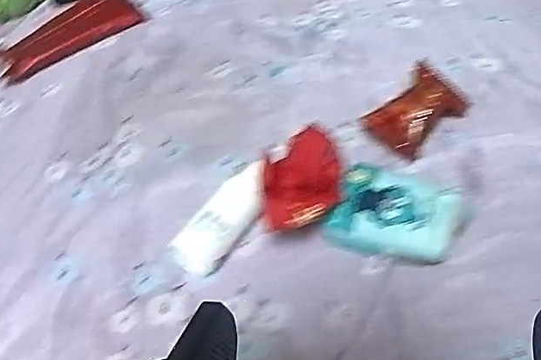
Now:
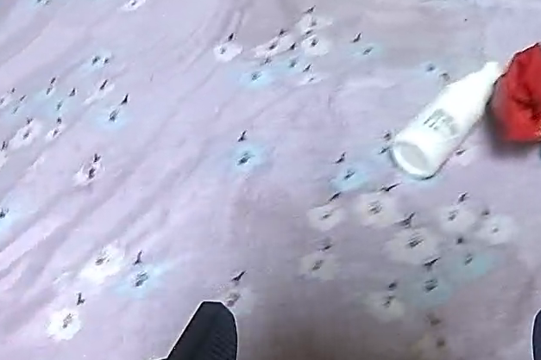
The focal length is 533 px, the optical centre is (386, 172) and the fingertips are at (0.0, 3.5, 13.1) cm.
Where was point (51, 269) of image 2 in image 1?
out of view
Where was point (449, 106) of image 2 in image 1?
[217, 205]
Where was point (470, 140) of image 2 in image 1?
[255, 230]
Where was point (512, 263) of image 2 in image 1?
[285, 350]
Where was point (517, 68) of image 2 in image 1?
[290, 152]
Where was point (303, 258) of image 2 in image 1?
out of view
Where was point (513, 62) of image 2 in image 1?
[290, 146]
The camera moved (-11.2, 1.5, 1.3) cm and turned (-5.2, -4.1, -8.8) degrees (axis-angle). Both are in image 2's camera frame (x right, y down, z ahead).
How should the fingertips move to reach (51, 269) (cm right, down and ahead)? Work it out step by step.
In image 1: out of view, so can't triangulate
Depth by eye ≈ 24.8 cm
Right of the camera ≈ -18.5 cm
Down from the camera ≈ 5.4 cm
Offset = (right, down, depth) - fingertips = (-18.5, 5.4, 24.8) - (0.0, 3.5, 13.1) = (-18.5, 1.9, 11.7) cm
Would the fingertips close on that exact spot? no
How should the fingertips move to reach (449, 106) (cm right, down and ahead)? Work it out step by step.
In image 1: (217, 205)
Lens distortion: small
Without the rotation = (217, 205) rotated by (5.2, 4.1, 8.8) degrees = (259, 134)
Disparity in x = 259 - 449 = -190 px
Pixels from centre = 259 - 386 = -127 px
Depth = (focal length · move right - pixels from centre · move ahead) / disparity = (533 · (-11.2) - (-127) · 1.3) / (-190) = (-5969.6 - (-165.1)) / (-190) = -5804.5 / (-190) = 30.6 cm
Right of the camera = (x - centre x) · depth / focal length = (449 - 386) · 30.6 / 533 = 3.6 cm
Down from the camera = (y - centre y) · depth / focal length = (106 - 172) · 30.6 / 533 = -3.8 cm
Offset = (right, down, depth) - fingertips = (3.6, -3.8, 30.6) - (0.0, 3.5, 13.1) = (3.6, -7.3, 17.5) cm
Would the fingertips close on that exact spot? no
